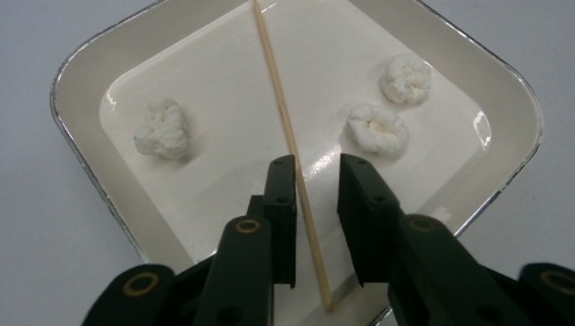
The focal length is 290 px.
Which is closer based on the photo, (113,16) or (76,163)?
(76,163)

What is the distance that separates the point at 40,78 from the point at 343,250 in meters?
0.157

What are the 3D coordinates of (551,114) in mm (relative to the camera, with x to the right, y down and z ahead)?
(119, -21, 131)

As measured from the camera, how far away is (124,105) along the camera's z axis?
0.129 metres

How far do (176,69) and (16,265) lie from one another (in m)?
0.098

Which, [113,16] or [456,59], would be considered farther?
[113,16]

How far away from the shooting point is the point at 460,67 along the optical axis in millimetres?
128

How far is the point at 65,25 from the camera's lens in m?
0.149

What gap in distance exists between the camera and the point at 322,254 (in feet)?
0.348

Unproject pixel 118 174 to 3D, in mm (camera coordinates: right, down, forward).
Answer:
(-64, 5, 111)

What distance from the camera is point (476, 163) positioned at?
4.68 inches

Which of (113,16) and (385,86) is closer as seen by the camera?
(385,86)

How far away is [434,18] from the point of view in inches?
5.00

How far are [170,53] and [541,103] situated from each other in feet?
0.571

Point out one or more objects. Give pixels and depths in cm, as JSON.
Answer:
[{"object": "white square tray", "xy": [82, 87], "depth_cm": 12.1}, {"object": "thin wooden skewer", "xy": [282, 107], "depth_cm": 12.8}]

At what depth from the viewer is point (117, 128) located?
125 mm

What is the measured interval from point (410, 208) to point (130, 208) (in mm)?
102

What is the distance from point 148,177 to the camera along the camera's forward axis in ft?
0.382
